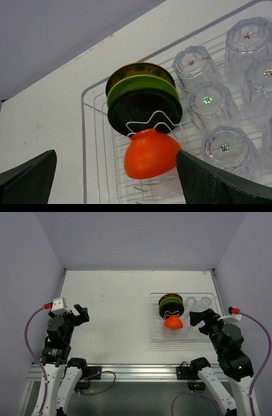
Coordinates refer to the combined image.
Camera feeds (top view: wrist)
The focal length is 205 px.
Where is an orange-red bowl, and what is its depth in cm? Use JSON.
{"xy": [151, 153], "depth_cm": 33.2}
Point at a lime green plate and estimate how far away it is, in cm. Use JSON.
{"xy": [141, 86], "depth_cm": 37.1}
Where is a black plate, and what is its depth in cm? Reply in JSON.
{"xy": [143, 112], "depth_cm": 40.3}
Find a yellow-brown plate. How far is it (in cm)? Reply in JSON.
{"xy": [139, 70], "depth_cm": 39.3}
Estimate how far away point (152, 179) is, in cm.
43.8
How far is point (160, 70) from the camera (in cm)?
39.0
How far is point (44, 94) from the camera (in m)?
0.802
